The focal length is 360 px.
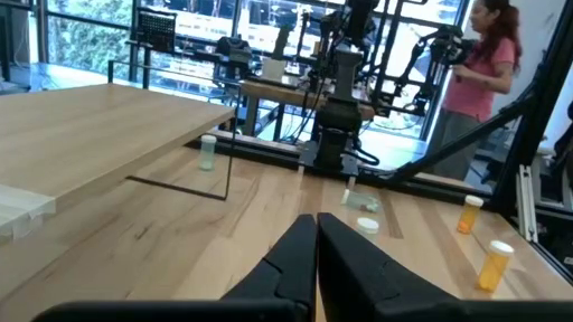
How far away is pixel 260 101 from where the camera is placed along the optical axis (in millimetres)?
2230

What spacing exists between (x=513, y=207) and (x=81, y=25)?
183.71 inches

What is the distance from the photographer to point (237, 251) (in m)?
0.443

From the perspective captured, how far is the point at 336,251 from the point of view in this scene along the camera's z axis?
80mm

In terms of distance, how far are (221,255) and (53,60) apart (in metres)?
4.786

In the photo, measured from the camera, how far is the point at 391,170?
807mm

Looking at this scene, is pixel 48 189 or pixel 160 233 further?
pixel 160 233

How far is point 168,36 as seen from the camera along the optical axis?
4.028 meters

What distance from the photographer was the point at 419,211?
26.72 inches

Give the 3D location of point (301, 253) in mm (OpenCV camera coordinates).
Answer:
(3, 20, 77)

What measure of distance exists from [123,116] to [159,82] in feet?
13.328

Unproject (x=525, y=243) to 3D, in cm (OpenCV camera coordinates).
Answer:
(41.5, 14.3, 62.9)

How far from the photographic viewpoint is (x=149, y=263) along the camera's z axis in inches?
15.19

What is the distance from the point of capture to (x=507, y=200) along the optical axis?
0.730m

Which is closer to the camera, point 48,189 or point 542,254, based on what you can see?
point 48,189

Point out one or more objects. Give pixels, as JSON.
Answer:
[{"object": "table", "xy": [306, 97]}]

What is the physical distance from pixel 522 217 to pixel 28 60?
4872 mm

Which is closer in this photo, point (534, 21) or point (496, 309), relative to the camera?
point (496, 309)
